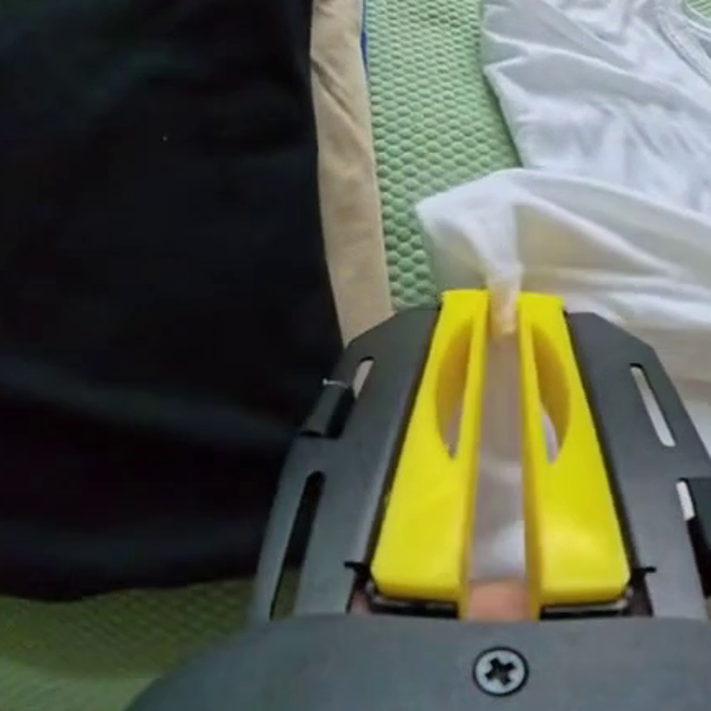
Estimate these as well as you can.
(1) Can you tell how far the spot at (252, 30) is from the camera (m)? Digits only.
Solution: 0.14
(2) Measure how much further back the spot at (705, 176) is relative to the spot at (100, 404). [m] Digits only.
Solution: 0.05
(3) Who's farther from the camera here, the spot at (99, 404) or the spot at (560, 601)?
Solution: spot at (99, 404)
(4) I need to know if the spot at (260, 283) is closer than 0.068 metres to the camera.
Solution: No
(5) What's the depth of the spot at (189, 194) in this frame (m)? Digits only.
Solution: 0.14
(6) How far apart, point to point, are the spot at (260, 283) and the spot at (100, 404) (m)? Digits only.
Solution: 0.06
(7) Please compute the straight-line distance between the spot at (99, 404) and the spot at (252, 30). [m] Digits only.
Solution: 0.13
